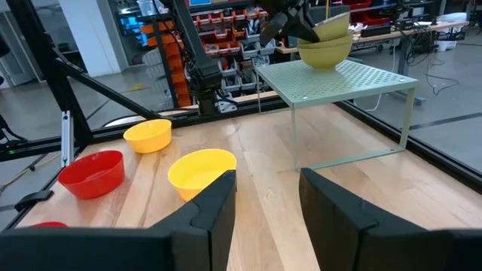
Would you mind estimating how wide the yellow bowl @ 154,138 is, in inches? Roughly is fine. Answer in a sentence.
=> The yellow bowl @ 154,138 is roughly 4 in across.
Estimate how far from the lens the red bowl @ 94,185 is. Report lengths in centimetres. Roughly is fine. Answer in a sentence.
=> The depth of the red bowl @ 94,185 is 44 cm.
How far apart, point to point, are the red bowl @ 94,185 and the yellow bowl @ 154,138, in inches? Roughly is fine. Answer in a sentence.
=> Measured point to point, the red bowl @ 94,185 and the yellow bowl @ 154,138 are 7 in apart.
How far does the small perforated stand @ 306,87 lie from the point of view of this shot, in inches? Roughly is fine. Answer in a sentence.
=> The distance from the camera to the small perforated stand @ 306,87 is 18 in.
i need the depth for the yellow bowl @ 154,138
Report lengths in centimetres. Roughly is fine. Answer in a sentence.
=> The yellow bowl @ 154,138 sits 57 cm from the camera.
